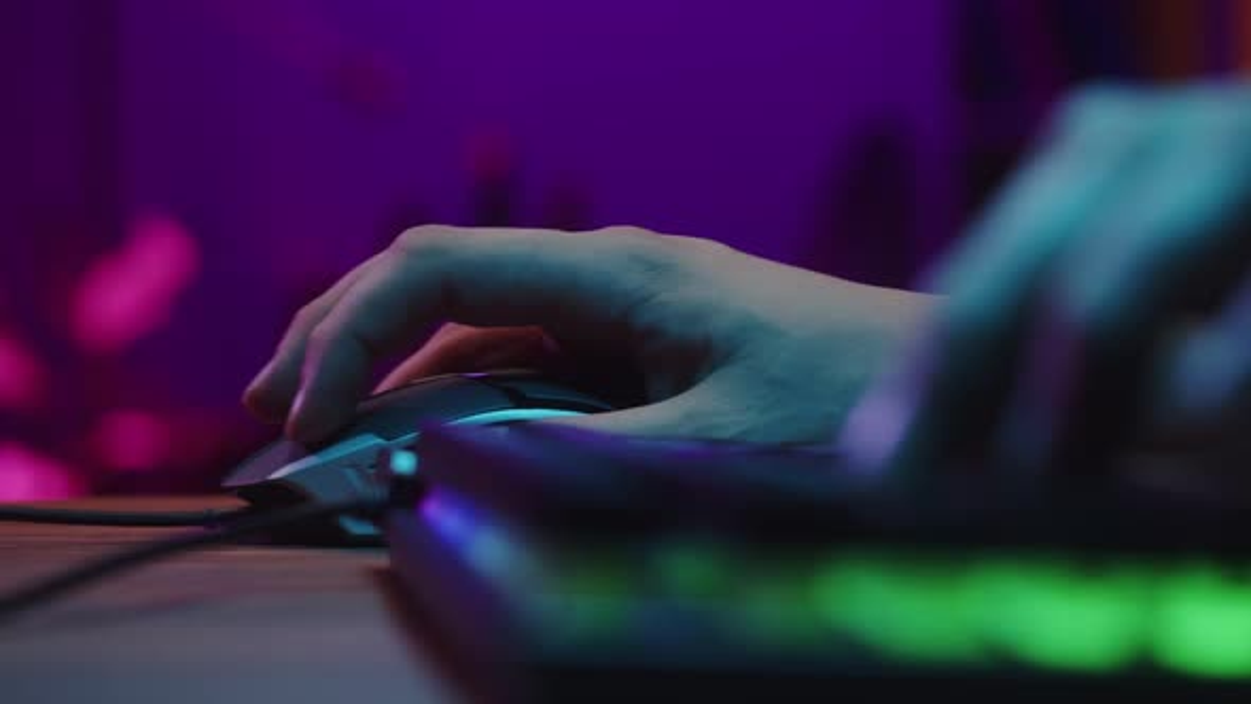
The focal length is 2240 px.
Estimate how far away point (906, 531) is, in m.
0.39
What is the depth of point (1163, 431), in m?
0.46
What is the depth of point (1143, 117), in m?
0.46
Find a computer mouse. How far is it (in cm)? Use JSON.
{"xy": [393, 431], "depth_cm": 67.4}
